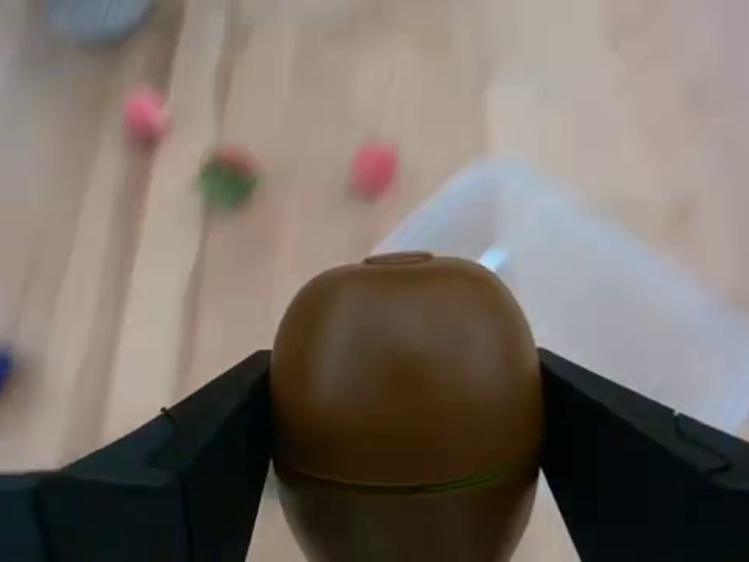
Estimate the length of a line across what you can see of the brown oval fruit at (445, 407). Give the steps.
True span ≈ 4.5 cm
Opposite edges: (273, 407), (540, 407)
Span in the image = 540 - 273 = 267 px
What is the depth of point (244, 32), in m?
0.40
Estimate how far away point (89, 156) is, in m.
0.36
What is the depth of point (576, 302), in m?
0.29
